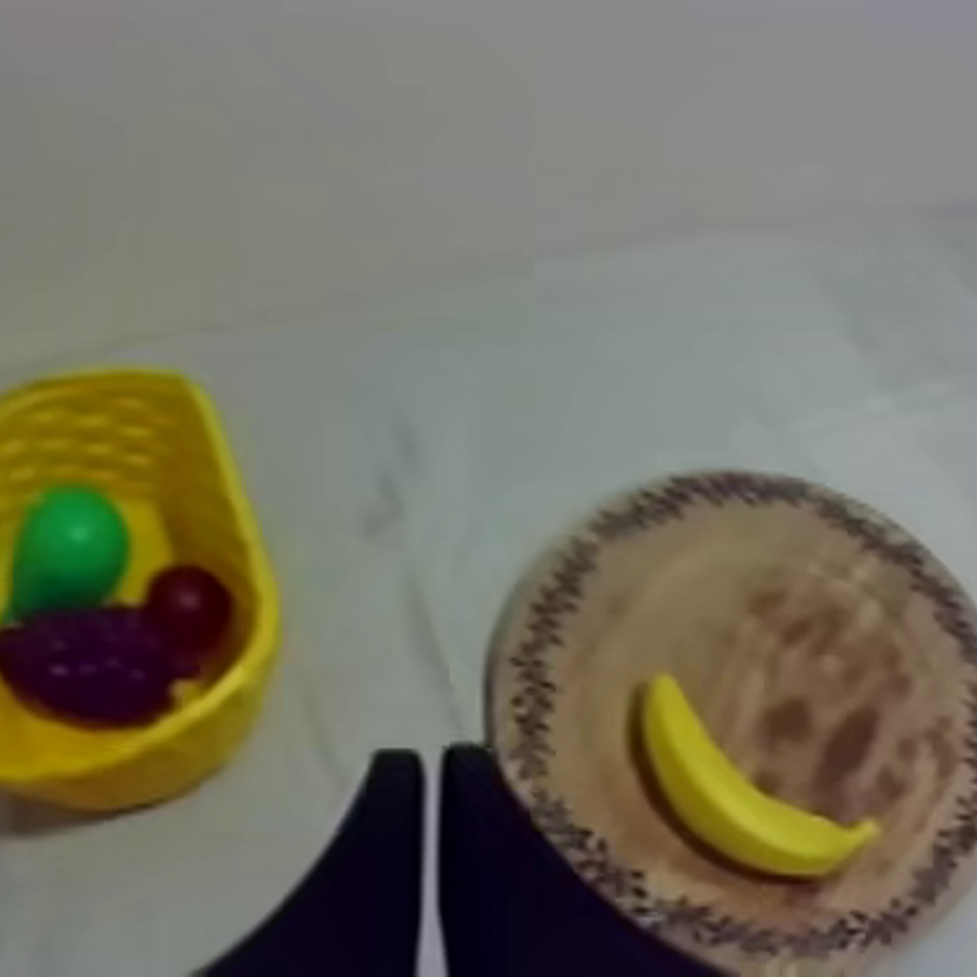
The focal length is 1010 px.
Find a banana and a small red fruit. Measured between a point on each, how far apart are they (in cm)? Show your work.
Banana: pixel (736, 796), depth ≈ 48.6 cm
Small red fruit: pixel (188, 611), depth ≈ 52.8 cm
Offset across the image ≈ 30.2 cm
Depth offset = 52.8 − 48.6 = 4.2 cm
Straight-line distance = √(offset across the image² + depth offset²) = √(30.2² + 4.2²) = 30.5 cm
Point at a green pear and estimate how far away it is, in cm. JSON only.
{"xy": [66, 552], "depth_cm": 55.2}
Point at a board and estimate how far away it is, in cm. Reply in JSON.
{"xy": [845, 627], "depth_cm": 55.7}
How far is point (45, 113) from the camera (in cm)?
55.5
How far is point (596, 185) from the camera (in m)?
0.720
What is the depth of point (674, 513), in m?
0.610
